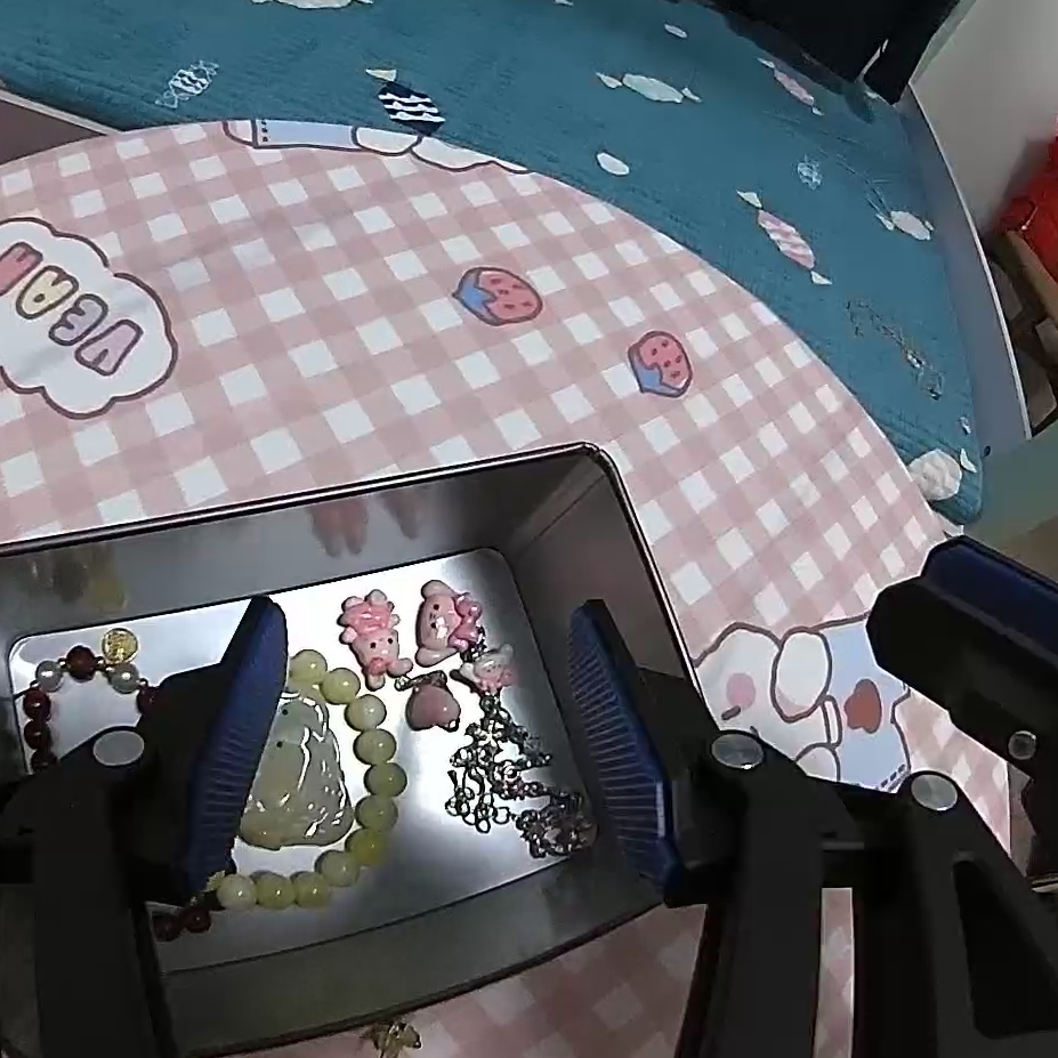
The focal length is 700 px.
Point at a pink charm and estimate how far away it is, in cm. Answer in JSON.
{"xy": [371, 628], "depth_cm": 17.7}
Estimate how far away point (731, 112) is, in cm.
93.1
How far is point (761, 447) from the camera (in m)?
0.246
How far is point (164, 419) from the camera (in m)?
0.196
